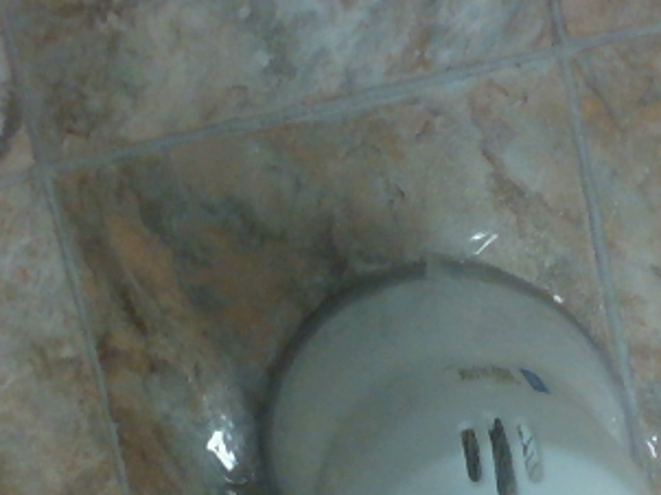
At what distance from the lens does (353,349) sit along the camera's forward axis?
44.7cm

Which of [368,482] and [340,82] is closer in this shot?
[368,482]

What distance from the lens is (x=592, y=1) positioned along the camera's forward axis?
1.541 feet

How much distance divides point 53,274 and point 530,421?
21.0 cm

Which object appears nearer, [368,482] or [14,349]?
[368,482]

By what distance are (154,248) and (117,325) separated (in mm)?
32

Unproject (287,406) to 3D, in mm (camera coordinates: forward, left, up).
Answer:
(467, 15, -56)

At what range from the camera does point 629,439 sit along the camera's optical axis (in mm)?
490

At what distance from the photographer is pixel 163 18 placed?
18.52 inches

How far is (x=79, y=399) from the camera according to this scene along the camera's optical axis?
0.488m

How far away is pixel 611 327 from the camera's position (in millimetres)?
485

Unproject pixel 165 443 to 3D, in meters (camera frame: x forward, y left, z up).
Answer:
(0.489, 0.061, -0.073)

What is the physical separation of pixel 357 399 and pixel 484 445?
8.2 cm

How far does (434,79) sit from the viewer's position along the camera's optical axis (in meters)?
0.474

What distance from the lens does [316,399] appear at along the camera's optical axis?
446mm

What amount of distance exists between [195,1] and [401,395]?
6.71 inches

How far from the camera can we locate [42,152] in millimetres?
477

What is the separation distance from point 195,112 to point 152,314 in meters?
0.075

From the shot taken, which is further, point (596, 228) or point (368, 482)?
point (596, 228)

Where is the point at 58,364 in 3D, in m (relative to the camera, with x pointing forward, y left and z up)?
(0.486, 0.100, -0.043)

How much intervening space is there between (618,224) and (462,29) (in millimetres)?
90
